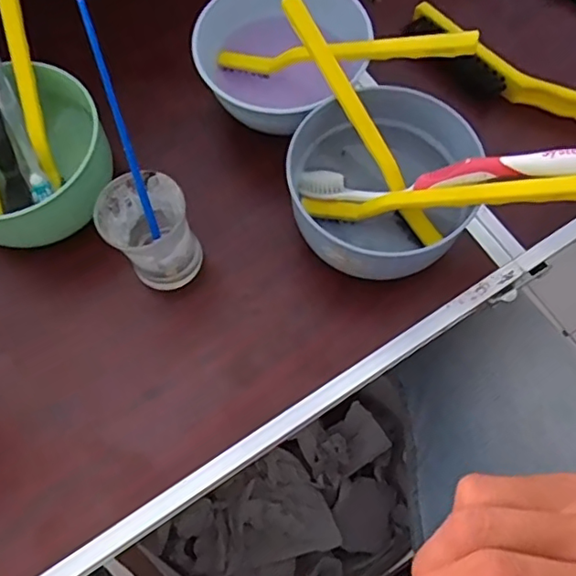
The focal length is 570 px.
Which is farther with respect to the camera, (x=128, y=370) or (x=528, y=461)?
(x=528, y=461)

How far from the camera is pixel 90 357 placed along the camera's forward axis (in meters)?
0.35

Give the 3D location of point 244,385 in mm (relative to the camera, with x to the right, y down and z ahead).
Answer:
(-25, 57, 333)

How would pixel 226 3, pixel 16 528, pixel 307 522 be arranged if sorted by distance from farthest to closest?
pixel 307 522 > pixel 226 3 > pixel 16 528

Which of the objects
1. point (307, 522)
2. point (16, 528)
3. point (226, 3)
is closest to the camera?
point (16, 528)

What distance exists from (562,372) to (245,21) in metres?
0.34

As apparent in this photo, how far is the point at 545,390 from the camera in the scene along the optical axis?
0.40 meters

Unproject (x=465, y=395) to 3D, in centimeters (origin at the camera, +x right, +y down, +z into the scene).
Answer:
(13.3, 8.0, 42.5)

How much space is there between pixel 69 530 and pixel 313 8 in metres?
0.35

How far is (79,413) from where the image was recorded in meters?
0.34

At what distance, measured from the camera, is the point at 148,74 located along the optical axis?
1.366 ft

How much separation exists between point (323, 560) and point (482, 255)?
53.5cm

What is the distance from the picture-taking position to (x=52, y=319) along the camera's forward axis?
356 millimetres

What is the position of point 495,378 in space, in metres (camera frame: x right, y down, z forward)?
(0.150, 0.065, 0.413)

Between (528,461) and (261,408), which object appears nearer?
(261,408)

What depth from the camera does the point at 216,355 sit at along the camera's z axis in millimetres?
342

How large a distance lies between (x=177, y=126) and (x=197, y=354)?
0.17 meters

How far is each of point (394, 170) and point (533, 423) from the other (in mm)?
204

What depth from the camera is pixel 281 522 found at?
27.77 inches

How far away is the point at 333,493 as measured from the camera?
736mm

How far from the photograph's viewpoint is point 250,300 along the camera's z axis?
0.36 m

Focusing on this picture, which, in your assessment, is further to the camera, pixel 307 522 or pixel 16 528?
pixel 307 522
